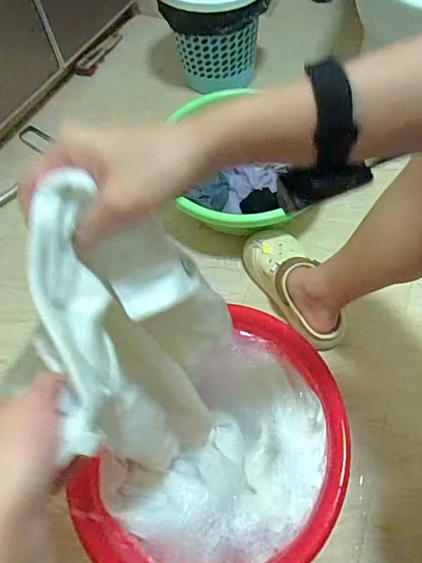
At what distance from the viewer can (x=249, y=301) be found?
0.85m

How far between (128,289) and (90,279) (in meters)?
0.04

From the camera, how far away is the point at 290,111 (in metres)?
0.26

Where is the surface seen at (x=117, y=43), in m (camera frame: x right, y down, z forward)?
(-0.261, -0.678, 1.202)

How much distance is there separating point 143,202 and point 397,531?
2.087ft

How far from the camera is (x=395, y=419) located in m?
0.73

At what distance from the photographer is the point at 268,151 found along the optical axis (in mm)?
271

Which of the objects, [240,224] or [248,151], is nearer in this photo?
[248,151]

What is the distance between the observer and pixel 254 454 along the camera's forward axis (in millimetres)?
641

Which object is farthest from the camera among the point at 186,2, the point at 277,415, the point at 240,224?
the point at 186,2

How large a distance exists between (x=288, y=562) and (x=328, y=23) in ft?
4.39

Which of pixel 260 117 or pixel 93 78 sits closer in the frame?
pixel 260 117

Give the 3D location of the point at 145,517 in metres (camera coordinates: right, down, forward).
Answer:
(-0.077, 0.294, 0.619)

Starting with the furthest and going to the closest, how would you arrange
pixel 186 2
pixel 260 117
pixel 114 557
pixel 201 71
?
pixel 201 71 > pixel 186 2 > pixel 114 557 > pixel 260 117

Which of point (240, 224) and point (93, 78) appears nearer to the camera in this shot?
point (240, 224)

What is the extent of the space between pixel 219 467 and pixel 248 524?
0.08m

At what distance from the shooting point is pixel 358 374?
29.92 inches

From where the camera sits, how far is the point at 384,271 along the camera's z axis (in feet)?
1.82

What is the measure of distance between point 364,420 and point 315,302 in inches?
8.24

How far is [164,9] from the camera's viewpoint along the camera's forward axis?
0.90 m

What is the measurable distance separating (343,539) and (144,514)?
28.2cm

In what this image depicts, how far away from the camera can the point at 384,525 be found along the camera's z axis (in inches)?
25.90

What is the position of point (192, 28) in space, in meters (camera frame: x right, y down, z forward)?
(-0.042, -0.564, 0.921)
